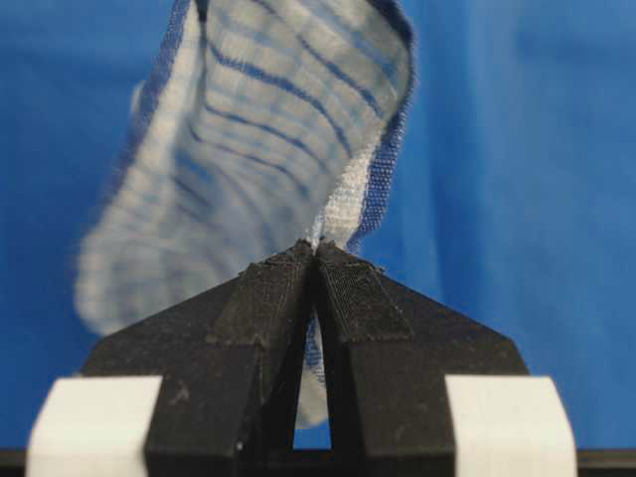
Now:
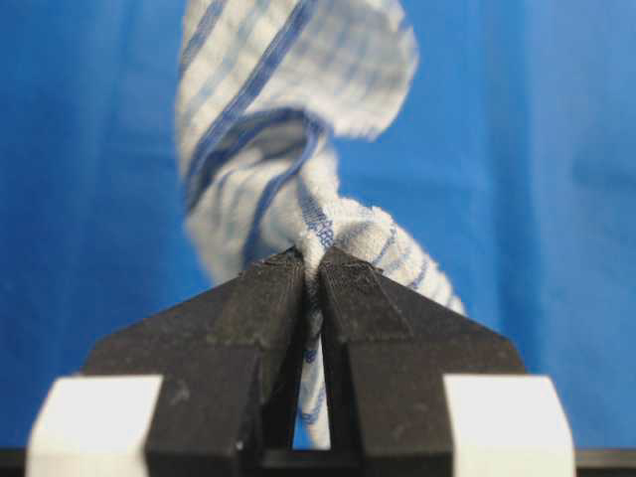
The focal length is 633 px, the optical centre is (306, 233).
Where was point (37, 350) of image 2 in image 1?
out of view
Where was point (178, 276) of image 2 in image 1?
[62, 196]
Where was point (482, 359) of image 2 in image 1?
on the gripper
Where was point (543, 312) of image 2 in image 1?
[486, 214]
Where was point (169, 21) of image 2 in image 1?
out of view
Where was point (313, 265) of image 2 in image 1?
moved
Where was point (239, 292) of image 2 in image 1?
on the gripper
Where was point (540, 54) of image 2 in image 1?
out of view
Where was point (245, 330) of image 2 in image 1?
on the gripper
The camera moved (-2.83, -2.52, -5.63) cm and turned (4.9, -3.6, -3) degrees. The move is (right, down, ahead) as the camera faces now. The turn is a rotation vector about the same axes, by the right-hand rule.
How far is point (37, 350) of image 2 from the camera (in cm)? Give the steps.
Same point in image 1: out of view, so can't triangulate
Estimated depth ~ 39.6 cm
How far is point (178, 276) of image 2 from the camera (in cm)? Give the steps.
Same point in image 1: (62, 196)
Lens distortion: small
Without the rotation = (62, 196) rotated by (-4.9, 3.6, 3) degrees = (108, 239)
Parallax in x = 108 - 178 = -70 px
Pixels from centre = 108 - 306 = -198 px
Depth = (focal length * move right - pixels from centre * move ahead) / parallax = (633 * (-2.83) - (-198) * (-5.63)) / (-70) = (-1791.39 - 1114.74) / (-70) = -2906.13 / (-70) = 41.5 cm
